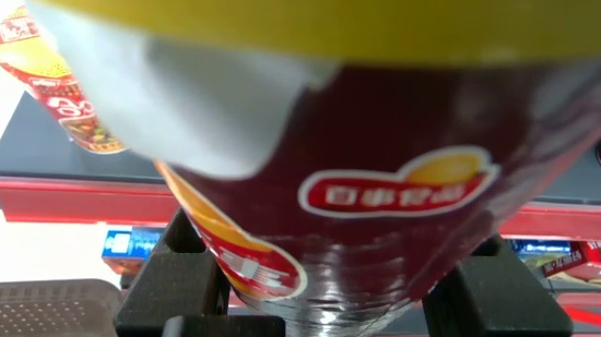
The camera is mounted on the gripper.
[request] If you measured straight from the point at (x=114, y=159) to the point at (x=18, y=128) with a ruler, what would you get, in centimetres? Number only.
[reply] 9.9
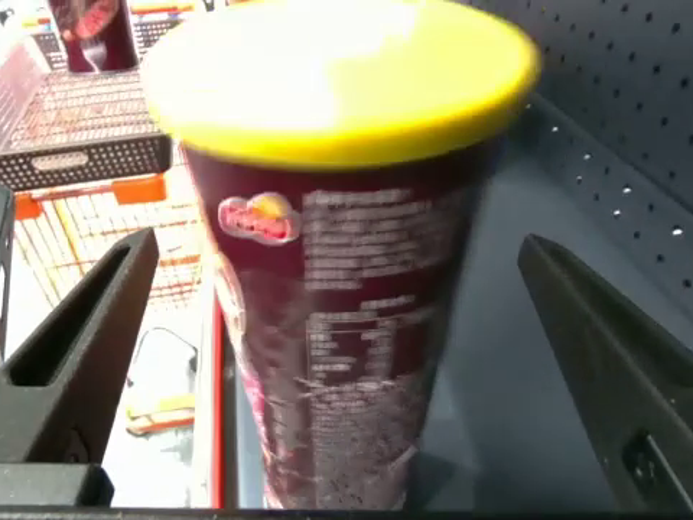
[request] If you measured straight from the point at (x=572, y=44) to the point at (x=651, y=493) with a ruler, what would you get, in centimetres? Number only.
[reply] 41.3
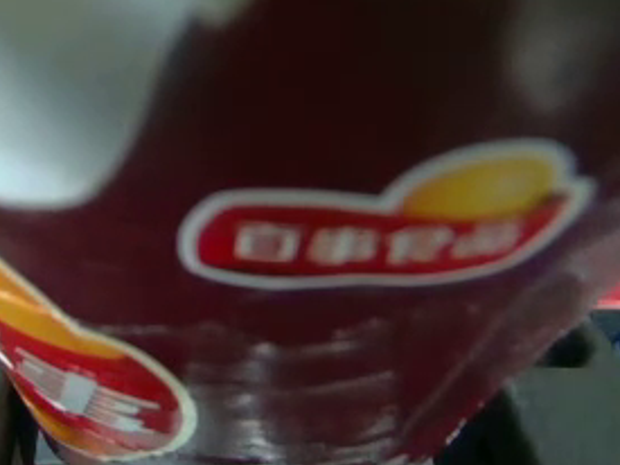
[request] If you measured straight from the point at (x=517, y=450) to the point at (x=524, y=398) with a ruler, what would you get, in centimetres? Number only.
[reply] 0.6
